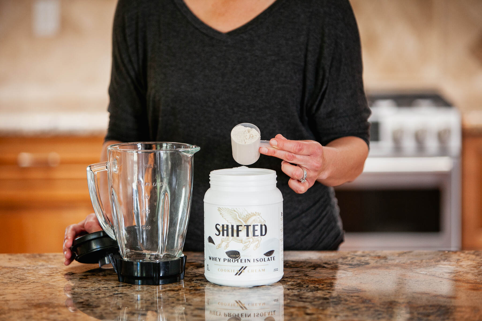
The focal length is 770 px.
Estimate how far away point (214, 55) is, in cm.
186.9
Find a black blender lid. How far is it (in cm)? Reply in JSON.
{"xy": [94, 248], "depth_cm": 150.2}
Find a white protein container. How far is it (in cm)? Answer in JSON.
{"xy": [243, 228], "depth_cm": 136.5}
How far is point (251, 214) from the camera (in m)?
1.365
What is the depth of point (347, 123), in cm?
182.7
